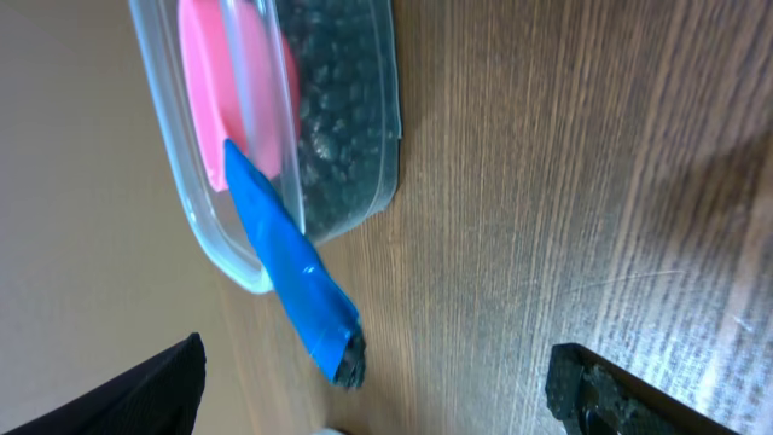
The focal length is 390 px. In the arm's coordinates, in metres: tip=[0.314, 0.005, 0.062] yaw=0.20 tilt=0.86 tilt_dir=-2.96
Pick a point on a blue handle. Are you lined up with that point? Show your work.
Blue handle: at (323, 314)
Spot straight below the gripper: (541, 260)
Gap right in the picture ≈ -0.002 m
Gap up in the picture ≈ 0.020 m (measured in the arm's xy plane; from this camera angle, the point appears below the landing spot)
Picture right, in the arm's axes = (cos(yaw), sin(yaw)) = (cos(0.20), sin(0.20)) = (0.980, 0.199)
Picture up, in the arm's axes = (-sin(yaw), cos(yaw)) = (-0.199, 0.980)
Move = gap right × picture right + gap up × picture up = -0.002 × (0.980, 0.199) + 0.020 × (-0.199, 0.980) = (-0.006, 0.019) m
Goal = tip + move = (0.314, 0.005) + (-0.006, 0.019) = (0.308, 0.024) m
Distance to move = √((-0.006)² + 0.019²) = 0.01992 m
Lined up (within 0.02 m)? 0.01992 < 0.02, so yes
